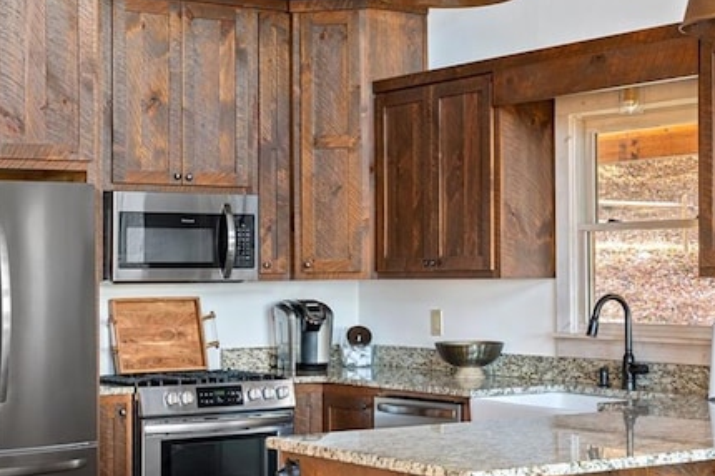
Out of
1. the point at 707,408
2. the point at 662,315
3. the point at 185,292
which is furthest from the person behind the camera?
the point at 185,292

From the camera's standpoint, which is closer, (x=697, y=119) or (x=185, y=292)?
(x=697, y=119)

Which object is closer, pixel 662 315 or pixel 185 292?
pixel 662 315

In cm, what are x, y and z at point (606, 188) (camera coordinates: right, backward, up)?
(99, -570, 20)

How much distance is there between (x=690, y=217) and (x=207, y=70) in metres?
2.18

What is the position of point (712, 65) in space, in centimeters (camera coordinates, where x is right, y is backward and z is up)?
(117, -470, 57)

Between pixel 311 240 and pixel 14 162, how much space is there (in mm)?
1462

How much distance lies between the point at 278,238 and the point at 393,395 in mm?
1017

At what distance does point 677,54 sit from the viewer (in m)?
4.83

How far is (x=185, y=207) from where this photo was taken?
6.08 m

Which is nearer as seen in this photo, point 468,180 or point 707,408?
point 707,408

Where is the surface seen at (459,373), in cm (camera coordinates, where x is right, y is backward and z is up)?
(42, -592, -56)

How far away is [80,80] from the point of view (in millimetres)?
5571

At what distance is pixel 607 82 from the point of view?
513 cm

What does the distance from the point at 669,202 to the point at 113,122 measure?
228 cm

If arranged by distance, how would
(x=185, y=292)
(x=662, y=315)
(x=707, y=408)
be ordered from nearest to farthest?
(x=707, y=408)
(x=662, y=315)
(x=185, y=292)

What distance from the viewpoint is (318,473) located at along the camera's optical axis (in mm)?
3546

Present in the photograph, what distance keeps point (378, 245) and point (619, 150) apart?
1.24 m

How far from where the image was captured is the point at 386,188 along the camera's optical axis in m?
6.29

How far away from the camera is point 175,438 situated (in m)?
5.65

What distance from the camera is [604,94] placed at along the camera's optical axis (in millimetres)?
5603

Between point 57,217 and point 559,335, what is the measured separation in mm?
2045

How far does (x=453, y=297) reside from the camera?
21.0 ft
